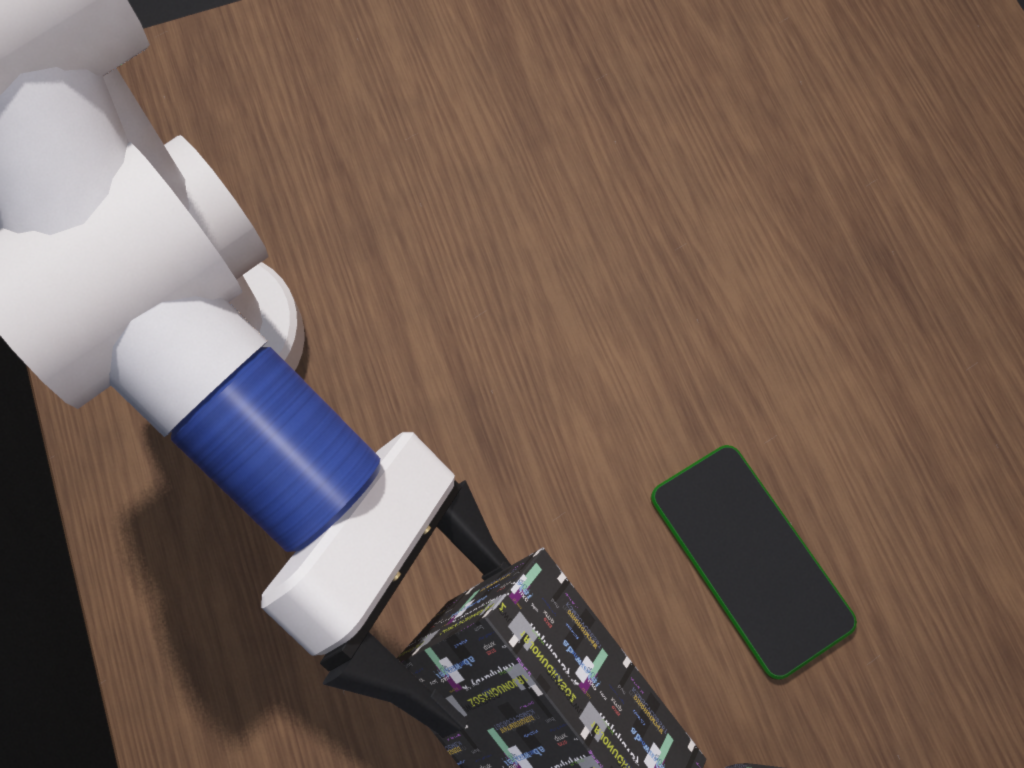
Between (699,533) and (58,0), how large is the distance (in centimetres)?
46.8

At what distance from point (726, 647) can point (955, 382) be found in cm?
24.6

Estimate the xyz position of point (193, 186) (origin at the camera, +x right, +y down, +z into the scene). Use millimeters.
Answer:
(-166, -103, 532)

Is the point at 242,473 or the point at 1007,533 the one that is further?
the point at 1007,533

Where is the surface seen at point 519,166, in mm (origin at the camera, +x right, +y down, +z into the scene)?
(6, -162, 757)

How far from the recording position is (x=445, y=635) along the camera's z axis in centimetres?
47.7

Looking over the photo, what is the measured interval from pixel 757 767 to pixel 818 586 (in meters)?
0.136

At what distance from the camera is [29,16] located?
0.387m

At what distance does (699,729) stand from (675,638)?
56 millimetres

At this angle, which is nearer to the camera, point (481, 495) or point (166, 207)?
point (166, 207)

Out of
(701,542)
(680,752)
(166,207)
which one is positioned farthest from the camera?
(701,542)

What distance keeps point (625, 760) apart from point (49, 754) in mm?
508

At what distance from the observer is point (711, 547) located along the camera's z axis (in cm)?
65.7

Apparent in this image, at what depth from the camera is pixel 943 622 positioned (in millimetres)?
650

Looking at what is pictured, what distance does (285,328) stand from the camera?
0.676 metres

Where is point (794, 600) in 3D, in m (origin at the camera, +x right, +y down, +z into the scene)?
(0.179, 0.137, 0.646)

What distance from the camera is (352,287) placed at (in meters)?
0.724

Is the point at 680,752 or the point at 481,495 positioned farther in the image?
the point at 481,495

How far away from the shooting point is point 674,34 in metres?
0.796

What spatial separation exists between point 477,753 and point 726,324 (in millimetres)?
357

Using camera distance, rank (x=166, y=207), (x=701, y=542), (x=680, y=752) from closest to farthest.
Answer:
(x=166, y=207), (x=680, y=752), (x=701, y=542)

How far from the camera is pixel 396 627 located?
64.7cm

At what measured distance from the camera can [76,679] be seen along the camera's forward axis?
86.3 cm
